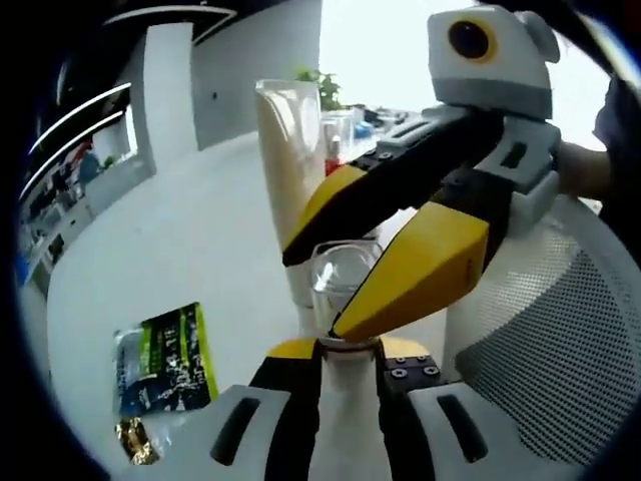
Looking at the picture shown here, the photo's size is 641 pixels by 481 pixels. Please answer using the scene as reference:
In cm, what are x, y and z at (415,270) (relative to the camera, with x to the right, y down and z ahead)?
(1.8, 0.6, 4.8)

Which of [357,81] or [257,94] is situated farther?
[357,81]

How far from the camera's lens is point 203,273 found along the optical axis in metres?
0.230

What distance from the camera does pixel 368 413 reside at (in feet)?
0.401

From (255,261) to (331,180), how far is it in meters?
0.197

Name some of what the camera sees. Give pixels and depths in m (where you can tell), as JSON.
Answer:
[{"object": "clear cap", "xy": [341, 286]}, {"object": "mesh chair", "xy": [531, 341]}, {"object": "white table", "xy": [180, 251], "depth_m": 0.262}, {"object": "green sachet", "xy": [165, 362]}, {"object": "tube", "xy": [285, 169], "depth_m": 0.091}]

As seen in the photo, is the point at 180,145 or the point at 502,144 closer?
the point at 502,144

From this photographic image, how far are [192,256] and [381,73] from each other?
2.376 m

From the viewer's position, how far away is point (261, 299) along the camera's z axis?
8.08 inches

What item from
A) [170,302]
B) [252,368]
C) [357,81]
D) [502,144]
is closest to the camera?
[502,144]

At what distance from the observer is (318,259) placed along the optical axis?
3.23 inches

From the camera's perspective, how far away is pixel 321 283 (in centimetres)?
7.9

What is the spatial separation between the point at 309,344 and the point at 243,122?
292.8 cm

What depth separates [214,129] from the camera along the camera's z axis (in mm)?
2206

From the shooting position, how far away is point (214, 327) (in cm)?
17.4

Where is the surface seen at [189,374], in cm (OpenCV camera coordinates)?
(-13.9, 11.7, 13.1)

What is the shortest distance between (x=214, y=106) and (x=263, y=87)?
3122 mm

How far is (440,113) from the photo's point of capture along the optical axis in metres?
0.095
